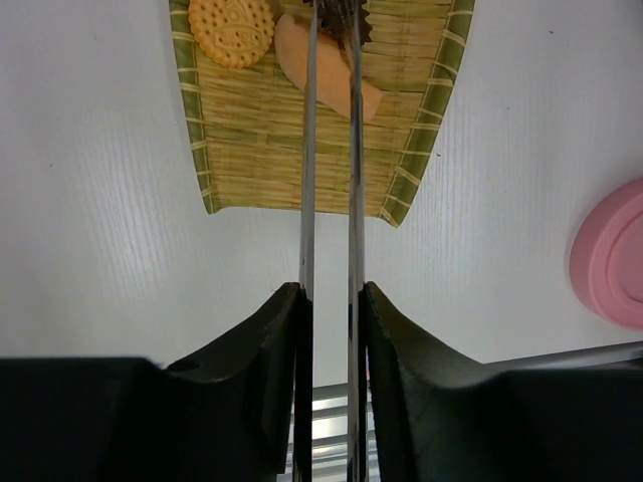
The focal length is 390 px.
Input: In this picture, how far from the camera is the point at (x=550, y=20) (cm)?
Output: 25.9 centimeters
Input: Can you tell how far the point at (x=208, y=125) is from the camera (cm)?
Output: 23.1 centimeters
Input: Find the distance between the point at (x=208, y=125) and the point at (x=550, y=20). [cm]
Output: 23.4 centimeters
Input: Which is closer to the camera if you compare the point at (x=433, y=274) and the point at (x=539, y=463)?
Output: the point at (x=539, y=463)
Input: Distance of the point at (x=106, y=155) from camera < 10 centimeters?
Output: no
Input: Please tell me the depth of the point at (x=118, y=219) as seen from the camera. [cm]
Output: 27.1 centimeters
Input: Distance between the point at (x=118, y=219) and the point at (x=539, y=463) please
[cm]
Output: 29.2 centimeters
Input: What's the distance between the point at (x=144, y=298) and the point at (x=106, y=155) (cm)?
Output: 10.5 centimeters
